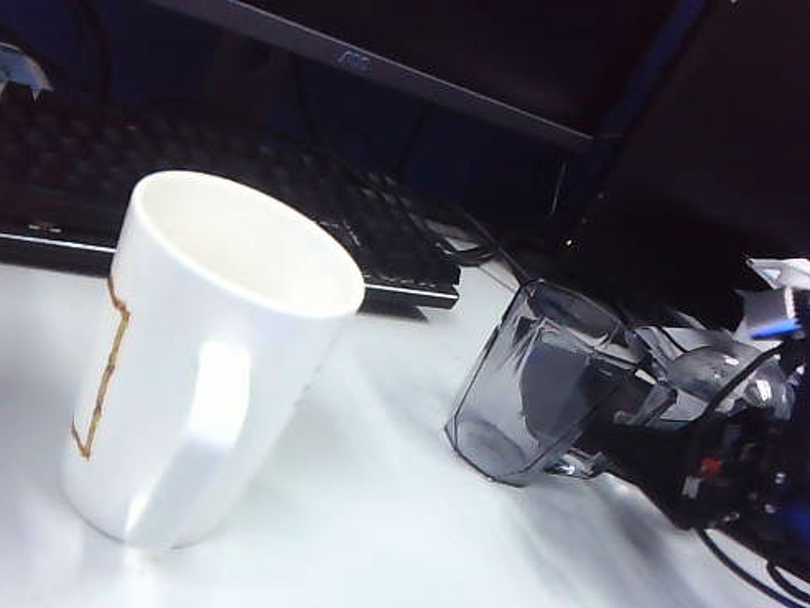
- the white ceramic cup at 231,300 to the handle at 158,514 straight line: 7.5 cm.
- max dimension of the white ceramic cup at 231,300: 13.3 cm.
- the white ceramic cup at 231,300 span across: 7.1 cm.
